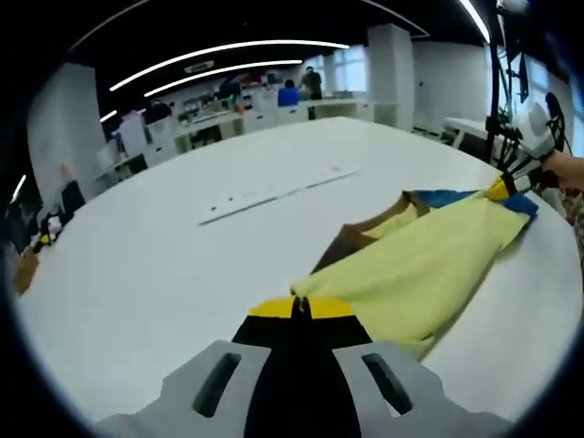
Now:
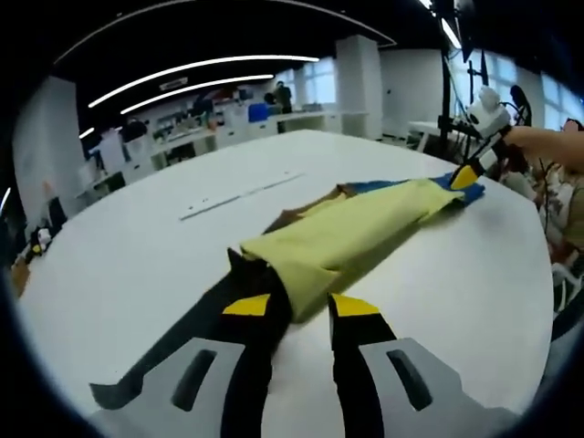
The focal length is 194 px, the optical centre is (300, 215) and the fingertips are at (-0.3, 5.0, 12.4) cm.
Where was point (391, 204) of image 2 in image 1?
[470, 230]
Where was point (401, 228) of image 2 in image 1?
[485, 264]
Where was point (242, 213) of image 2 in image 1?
[281, 219]
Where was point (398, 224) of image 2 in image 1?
[483, 259]
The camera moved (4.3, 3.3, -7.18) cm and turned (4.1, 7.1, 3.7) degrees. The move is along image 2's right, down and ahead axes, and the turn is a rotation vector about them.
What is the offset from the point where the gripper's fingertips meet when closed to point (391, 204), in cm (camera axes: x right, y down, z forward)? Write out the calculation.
Match in image 1: (470, 230)
Lens distortion: too large to triangulate
Estimated depth ~ 24.8 cm
Right of the camera ~ 12.6 cm
Down from the camera ~ -1.5 cm
From the fingertips = (right, down, depth) - fingertips = (12.6, -1.5, 24.8) - (-0.3, 5.0, 12.4) = (12.9, -6.5, 12.4) cm
Between the fingers? no
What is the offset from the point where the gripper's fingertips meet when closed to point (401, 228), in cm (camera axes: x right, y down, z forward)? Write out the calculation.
Match in image 1: (485, 264)
Lens distortion: too large to triangulate
Estimated depth ~ 22.9 cm
Right of the camera ~ 13.3 cm
Down from the camera ~ 1.7 cm
From the fingertips = (right, down, depth) - fingertips = (13.3, 1.7, 22.9) - (-0.3, 5.0, 12.4) = (13.6, -3.3, 10.5) cm
Between the fingers? no
